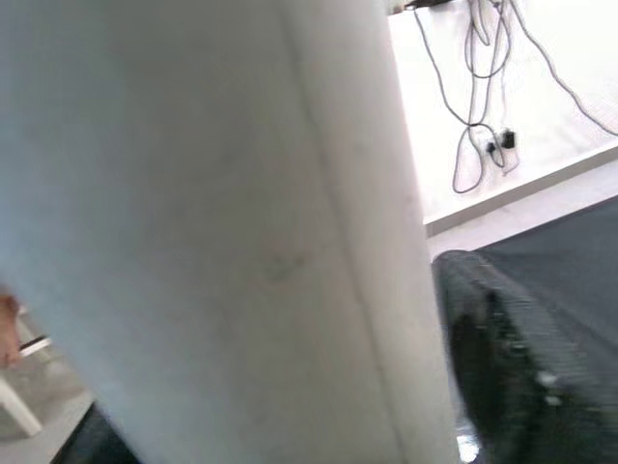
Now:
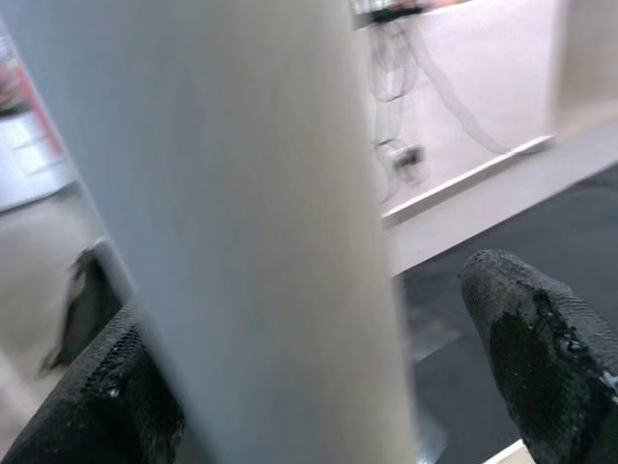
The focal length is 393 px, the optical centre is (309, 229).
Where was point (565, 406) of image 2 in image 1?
on the gripper
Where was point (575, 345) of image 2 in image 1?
on the gripper
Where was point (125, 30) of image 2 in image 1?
out of view
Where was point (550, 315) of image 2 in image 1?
on the gripper
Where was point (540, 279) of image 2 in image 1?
on the gripper
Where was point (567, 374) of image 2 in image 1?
on the gripper
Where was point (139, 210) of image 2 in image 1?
out of view
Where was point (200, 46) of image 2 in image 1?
out of view
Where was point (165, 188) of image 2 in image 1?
out of view
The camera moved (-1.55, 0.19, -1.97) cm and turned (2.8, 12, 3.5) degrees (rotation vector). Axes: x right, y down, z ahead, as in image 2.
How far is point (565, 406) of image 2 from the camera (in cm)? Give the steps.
In image 1: it moves with the camera, so can't triangulate
Estimated depth ≈ 6.3 cm
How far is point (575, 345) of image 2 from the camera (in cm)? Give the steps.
In image 1: it moves with the camera, so can't triangulate
Estimated depth ≈ 6.3 cm
